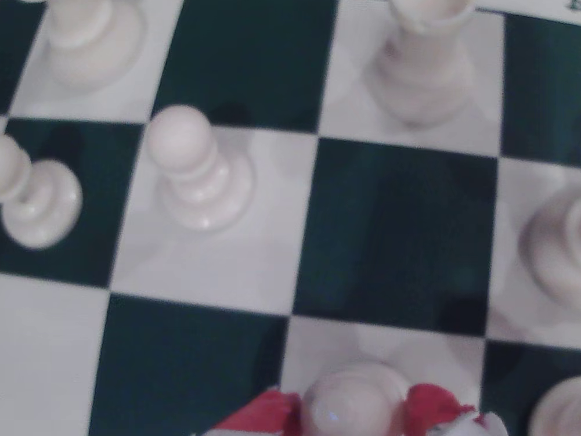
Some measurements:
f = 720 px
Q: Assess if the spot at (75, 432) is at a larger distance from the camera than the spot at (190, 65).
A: No.
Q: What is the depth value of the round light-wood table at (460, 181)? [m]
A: No round light-wood table in view.
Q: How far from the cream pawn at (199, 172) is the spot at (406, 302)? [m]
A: 0.05
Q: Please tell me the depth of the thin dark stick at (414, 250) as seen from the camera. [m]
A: No thin dark stick in view.
